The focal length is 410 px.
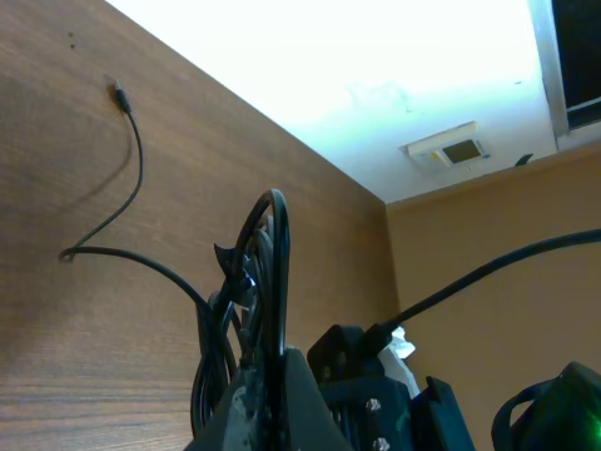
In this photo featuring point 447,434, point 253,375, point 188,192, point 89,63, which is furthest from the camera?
point 188,192

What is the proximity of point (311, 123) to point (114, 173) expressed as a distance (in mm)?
373

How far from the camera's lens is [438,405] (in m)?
0.209

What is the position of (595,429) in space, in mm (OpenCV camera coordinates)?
(149, 103, 211)

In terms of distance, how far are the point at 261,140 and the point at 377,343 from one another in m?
0.422

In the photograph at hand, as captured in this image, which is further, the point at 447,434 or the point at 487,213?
the point at 487,213

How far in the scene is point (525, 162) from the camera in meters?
0.861

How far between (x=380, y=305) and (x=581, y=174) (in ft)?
1.516

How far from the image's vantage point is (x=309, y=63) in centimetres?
54.9

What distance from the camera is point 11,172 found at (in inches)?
12.08

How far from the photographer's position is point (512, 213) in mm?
853

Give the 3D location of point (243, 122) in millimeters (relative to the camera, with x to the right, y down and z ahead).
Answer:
(-84, -150, 588)

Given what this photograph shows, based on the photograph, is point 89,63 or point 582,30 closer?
point 89,63

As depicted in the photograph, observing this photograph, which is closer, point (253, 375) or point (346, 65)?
point (253, 375)

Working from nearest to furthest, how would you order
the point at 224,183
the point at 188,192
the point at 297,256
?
the point at 188,192 → the point at 224,183 → the point at 297,256

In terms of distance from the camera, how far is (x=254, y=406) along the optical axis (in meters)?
0.066

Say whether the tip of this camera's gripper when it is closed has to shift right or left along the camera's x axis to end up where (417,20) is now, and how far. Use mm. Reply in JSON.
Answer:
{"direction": "right", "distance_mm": 147}

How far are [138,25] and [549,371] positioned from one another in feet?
2.791

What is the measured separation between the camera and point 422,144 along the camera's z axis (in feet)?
2.469

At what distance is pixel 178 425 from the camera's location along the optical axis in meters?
0.375

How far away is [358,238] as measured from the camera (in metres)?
0.829

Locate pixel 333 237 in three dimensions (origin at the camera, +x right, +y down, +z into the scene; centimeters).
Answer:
(5.8, 2.1, 73.5)

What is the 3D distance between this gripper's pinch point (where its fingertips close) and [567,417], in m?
0.206

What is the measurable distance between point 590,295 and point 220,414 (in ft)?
2.837

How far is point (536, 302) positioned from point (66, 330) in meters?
0.789

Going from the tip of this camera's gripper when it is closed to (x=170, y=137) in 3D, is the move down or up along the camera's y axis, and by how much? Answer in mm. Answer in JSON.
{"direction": "up", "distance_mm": 135}

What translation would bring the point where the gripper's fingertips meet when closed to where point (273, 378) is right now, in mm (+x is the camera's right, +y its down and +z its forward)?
(0, -4, -17)
